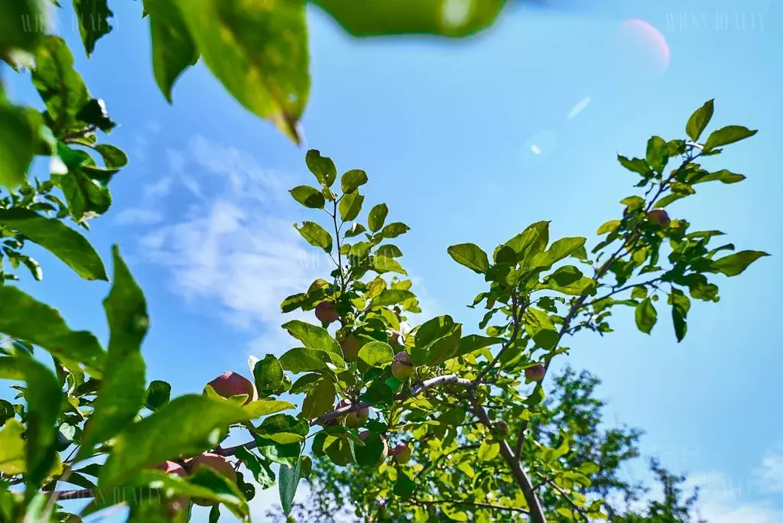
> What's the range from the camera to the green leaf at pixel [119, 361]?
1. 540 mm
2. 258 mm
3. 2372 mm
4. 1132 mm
2
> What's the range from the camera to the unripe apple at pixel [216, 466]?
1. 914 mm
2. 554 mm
2
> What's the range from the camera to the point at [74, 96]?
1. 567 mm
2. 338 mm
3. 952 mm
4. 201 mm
2
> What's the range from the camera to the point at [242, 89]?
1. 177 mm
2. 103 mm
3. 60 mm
1
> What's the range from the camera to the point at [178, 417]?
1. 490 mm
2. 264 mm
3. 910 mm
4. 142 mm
2
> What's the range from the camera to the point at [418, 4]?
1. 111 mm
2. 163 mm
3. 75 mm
2
